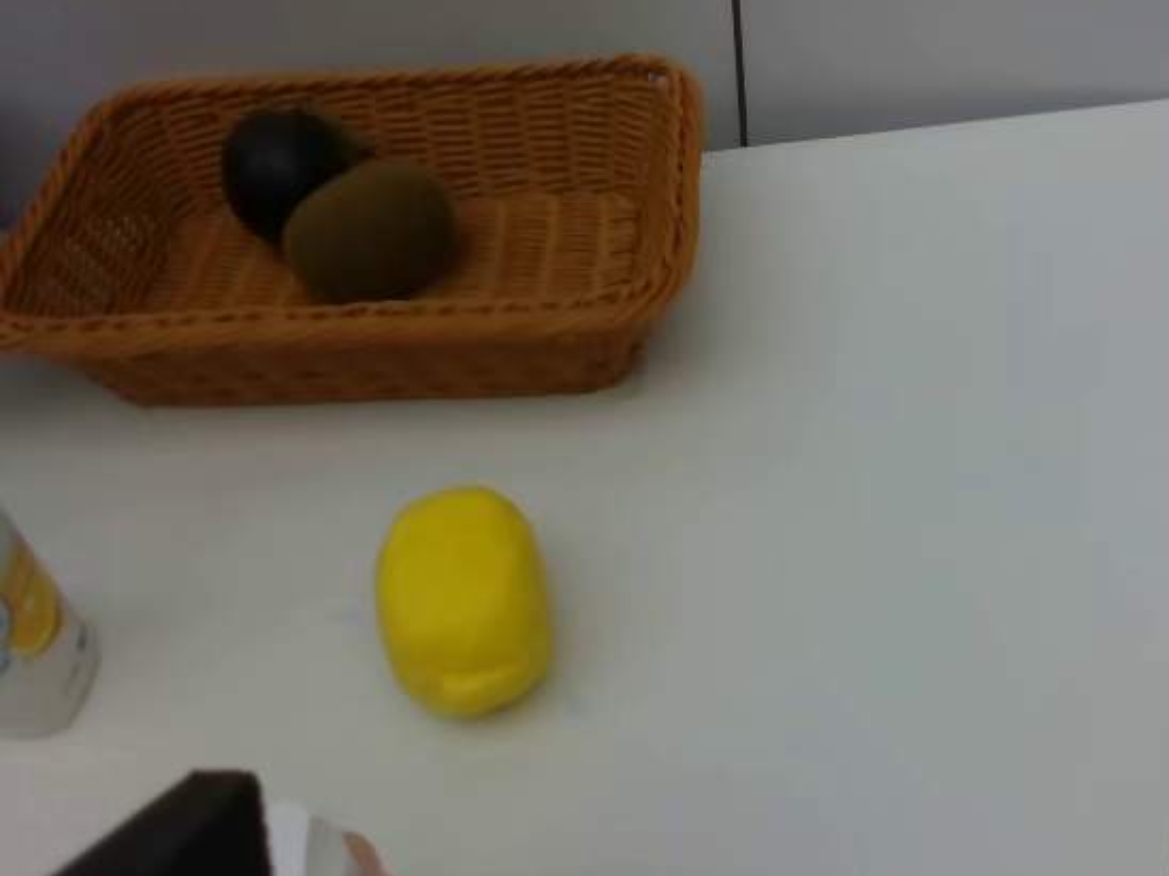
Would the yellow lemon @ (461, 602) make it through a 0.1 m-wide passage? Yes or no?
yes
